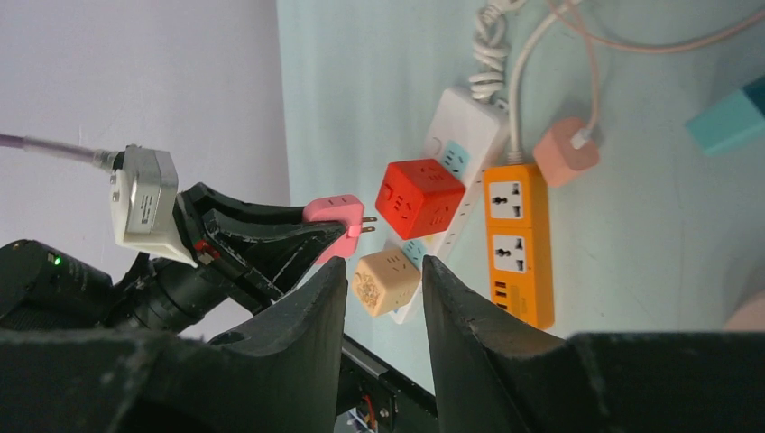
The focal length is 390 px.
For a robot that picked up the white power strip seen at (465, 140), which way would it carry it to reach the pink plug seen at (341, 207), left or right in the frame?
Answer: left
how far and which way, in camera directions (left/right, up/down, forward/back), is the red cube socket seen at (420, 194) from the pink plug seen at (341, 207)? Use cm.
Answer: right by 7.1, up by 1.3, forward by 1.8
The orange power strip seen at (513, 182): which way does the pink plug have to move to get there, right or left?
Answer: right
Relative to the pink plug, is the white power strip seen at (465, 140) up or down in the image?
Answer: up
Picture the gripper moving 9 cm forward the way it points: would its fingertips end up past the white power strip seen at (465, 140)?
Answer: No
